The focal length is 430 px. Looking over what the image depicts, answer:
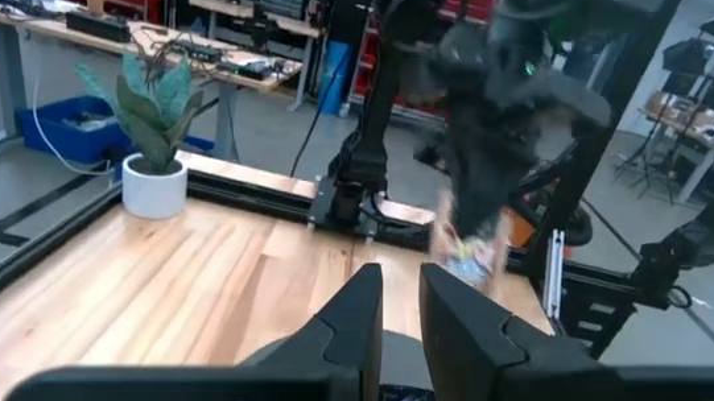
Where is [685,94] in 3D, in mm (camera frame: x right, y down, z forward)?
(3290, -1063, 4205)

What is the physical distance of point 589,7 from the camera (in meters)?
0.285

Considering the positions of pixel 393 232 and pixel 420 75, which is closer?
pixel 420 75

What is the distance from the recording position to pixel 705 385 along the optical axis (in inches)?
1.33

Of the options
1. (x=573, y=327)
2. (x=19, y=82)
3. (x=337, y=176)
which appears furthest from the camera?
(x=19, y=82)

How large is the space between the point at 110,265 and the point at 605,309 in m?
0.841

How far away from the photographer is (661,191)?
4.467m

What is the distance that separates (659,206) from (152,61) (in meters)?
4.604

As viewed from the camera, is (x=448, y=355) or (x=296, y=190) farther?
(x=296, y=190)

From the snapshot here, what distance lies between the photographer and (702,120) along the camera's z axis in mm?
4181

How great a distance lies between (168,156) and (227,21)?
14.174 feet

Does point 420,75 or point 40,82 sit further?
point 40,82

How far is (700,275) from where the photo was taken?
121.08 inches

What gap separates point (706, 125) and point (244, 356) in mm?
5239

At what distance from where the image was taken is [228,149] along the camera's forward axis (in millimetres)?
2435

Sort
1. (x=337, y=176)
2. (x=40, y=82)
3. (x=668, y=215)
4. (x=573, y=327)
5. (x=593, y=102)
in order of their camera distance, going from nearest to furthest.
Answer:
1. (x=593, y=102)
2. (x=337, y=176)
3. (x=573, y=327)
4. (x=40, y=82)
5. (x=668, y=215)

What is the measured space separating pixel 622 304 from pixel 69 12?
96.98 inches

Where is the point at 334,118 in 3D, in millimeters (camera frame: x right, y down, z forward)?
(-241, -885, 4634)

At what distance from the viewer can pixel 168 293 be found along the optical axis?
54.2cm

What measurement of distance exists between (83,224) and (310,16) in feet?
14.398

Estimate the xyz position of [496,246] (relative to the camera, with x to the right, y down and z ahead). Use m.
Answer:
(0.109, 0.036, 0.331)

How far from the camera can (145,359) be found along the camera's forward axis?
0.449m

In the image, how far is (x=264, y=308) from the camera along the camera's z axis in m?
0.561
